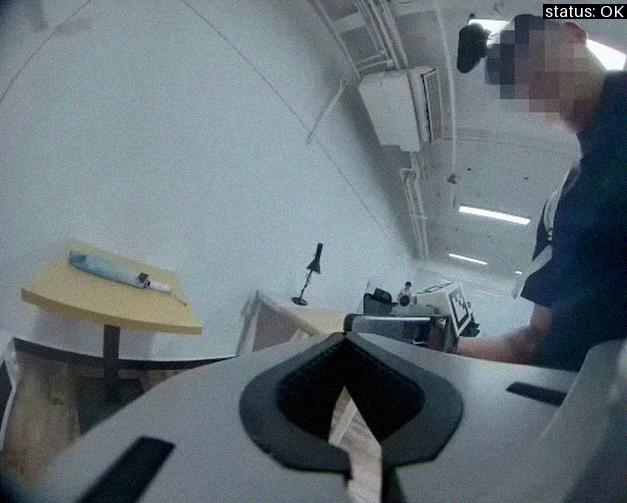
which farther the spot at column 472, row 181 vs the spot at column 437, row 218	the spot at column 437, row 218
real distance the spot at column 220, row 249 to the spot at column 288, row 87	52.4 in
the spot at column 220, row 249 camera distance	47.3 in
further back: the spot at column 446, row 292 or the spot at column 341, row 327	the spot at column 341, row 327
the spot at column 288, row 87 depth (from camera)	45.0 in
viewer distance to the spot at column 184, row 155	34.3 in
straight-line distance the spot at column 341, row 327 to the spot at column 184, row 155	56.4 in
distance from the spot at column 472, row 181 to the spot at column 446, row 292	161.0 in
